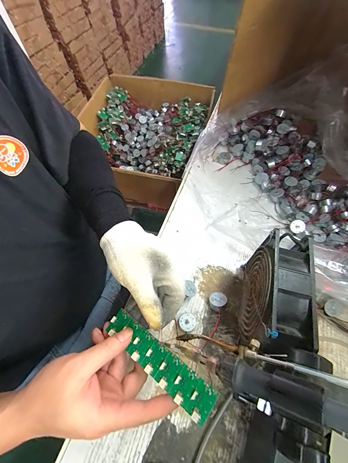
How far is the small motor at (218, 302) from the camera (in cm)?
30.8
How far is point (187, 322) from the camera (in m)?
0.29
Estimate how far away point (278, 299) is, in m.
0.23
